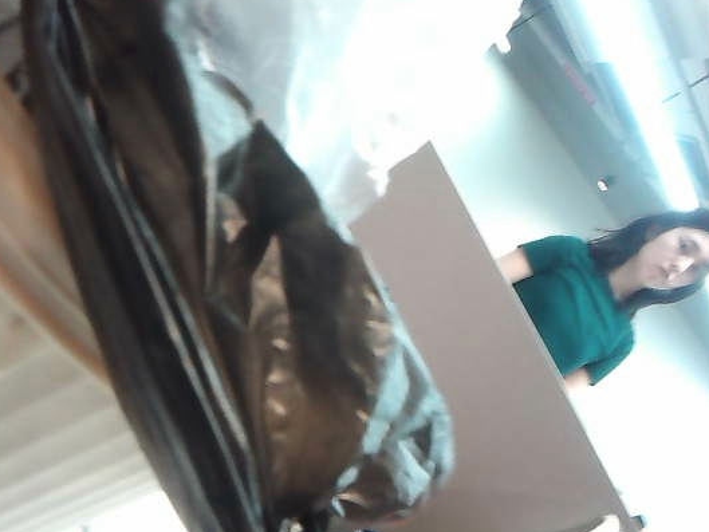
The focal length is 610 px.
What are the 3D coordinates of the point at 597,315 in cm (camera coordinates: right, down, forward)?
(61.2, 12.5, 156.2)

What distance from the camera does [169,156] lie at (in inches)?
3.98

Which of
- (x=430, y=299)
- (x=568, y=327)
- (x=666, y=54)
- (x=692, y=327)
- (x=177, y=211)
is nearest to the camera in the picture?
(x=177, y=211)

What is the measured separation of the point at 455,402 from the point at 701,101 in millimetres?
4225

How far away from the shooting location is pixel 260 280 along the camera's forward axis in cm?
10.5

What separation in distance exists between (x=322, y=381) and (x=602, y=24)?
4.994 m

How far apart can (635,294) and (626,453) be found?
3736 mm

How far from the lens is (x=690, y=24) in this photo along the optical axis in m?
3.571

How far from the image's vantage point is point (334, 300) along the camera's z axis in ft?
0.358

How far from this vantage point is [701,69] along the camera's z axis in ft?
13.052

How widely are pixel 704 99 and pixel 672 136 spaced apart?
0.952ft

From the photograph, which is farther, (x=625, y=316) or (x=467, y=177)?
(x=467, y=177)

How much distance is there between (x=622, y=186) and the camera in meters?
5.413

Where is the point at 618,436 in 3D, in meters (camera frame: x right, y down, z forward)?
(2.066, 1.334, 4.855)

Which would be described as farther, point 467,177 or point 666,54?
point 467,177

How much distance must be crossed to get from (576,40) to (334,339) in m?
5.491

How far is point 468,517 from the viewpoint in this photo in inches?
31.62

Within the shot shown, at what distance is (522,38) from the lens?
555.0cm

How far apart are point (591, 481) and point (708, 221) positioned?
1031 millimetres

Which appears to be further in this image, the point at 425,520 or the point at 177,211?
the point at 425,520

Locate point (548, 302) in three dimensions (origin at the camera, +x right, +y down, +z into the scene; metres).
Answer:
(0.493, 0.092, 1.564)

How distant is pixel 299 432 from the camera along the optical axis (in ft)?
0.333

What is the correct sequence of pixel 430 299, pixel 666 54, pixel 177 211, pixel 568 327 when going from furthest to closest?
pixel 666 54 > pixel 568 327 > pixel 430 299 > pixel 177 211
